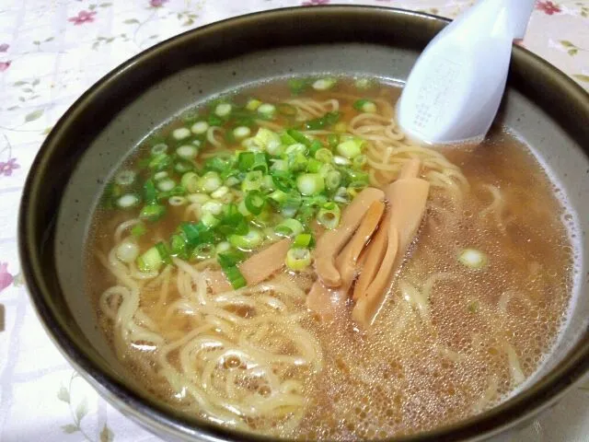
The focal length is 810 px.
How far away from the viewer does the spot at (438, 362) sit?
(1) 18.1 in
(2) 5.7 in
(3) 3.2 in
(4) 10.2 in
(4) 10.2 in
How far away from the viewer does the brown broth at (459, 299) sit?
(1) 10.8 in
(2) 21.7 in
(1) 10.8 in
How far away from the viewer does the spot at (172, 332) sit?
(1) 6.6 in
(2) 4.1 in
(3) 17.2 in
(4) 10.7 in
(4) 10.7 in
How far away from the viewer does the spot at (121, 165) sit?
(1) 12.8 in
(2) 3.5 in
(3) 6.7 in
(1) 12.8 in
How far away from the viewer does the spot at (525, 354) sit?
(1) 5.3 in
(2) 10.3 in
(2) 10.3 in
